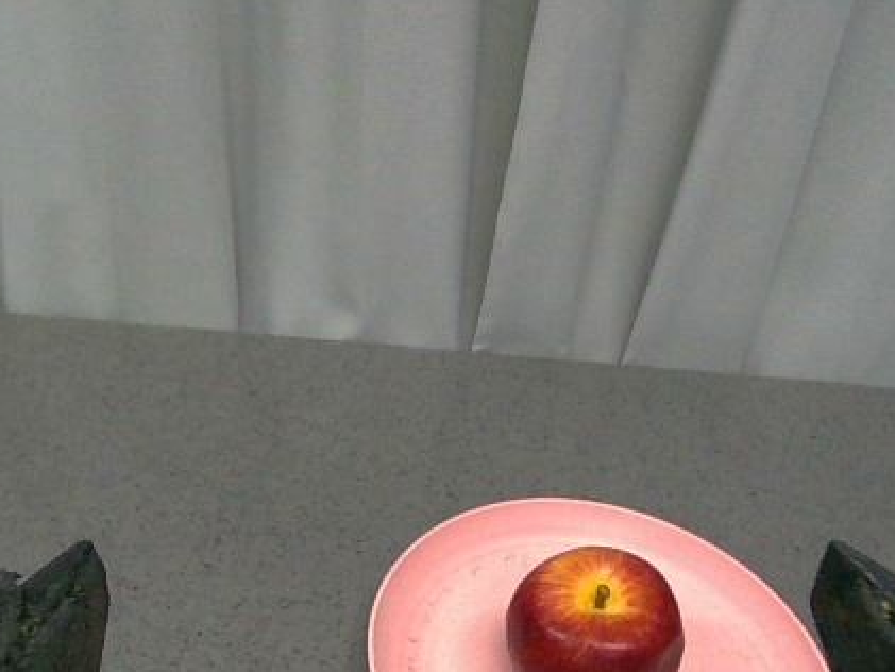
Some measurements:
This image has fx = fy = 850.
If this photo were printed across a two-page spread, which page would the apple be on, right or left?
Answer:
right
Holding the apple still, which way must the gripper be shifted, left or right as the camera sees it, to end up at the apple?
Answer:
right
